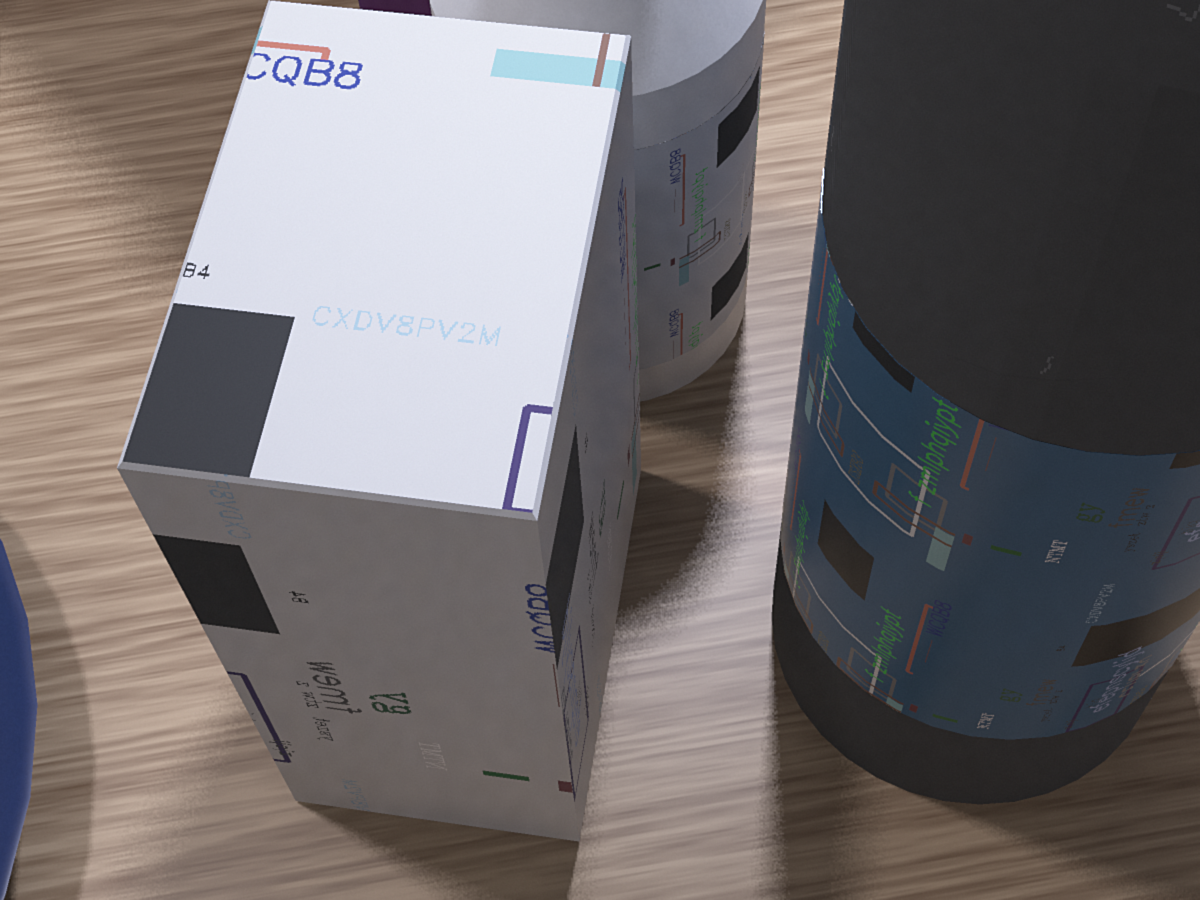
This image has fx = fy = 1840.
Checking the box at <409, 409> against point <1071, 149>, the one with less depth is point <1071, 149>.
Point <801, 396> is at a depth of 33.1 centimetres.
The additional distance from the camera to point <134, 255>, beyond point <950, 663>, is 14.0 centimetres.
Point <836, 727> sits 39.7 centimetres from the camera.
